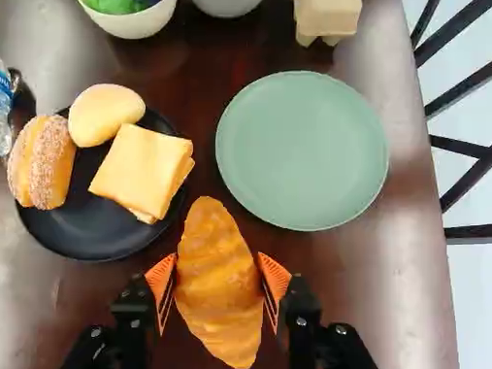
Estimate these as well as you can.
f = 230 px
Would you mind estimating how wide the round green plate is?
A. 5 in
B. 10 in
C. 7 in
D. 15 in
B

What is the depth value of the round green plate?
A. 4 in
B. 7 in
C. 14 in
C

